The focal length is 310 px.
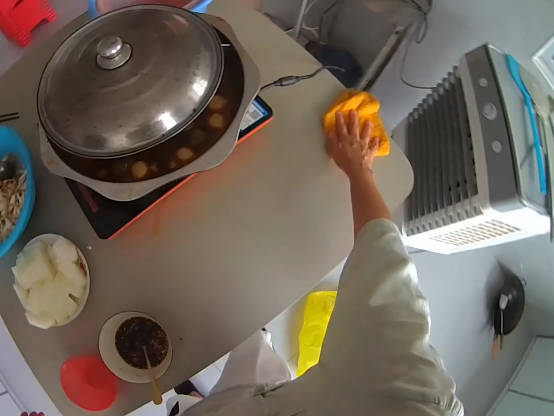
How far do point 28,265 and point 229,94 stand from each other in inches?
18.98

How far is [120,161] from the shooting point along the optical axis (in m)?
0.429

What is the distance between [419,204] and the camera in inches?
35.13

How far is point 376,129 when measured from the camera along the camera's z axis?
64.7cm

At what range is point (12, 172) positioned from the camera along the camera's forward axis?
1.562 feet

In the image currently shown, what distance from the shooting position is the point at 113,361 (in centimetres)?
42.6

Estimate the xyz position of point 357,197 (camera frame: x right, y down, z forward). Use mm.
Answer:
(137, -18, 507)

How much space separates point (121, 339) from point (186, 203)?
28.8cm

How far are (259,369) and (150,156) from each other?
0.501 m

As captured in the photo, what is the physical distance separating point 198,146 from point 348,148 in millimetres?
285

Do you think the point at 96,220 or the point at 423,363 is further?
the point at 96,220

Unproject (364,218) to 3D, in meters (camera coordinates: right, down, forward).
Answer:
(0.144, 0.017, 0.483)

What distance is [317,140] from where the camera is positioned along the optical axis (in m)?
0.630

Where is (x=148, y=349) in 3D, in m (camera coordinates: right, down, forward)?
(-0.216, 0.253, 0.460)

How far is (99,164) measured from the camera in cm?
42.4

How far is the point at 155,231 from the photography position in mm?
545

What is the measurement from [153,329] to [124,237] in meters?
0.187

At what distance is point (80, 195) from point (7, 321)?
0.358 meters

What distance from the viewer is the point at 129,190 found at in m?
0.372
